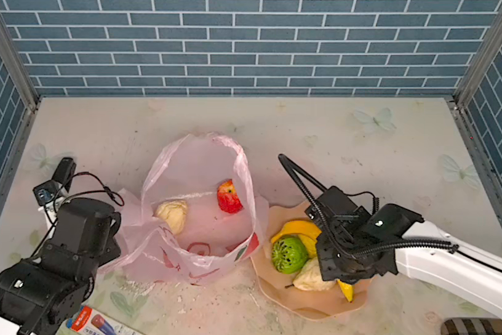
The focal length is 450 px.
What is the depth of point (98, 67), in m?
1.201
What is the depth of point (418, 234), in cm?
57.2
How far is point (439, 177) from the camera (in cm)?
108.6
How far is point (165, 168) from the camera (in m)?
0.843
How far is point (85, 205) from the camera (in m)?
0.570
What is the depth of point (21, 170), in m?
1.085
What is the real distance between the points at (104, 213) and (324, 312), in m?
0.478
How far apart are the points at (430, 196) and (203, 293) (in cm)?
56.8
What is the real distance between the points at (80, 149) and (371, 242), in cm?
78.3
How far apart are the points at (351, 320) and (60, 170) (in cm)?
70.6
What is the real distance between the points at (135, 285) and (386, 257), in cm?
51.7
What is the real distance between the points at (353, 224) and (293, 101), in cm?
63.7
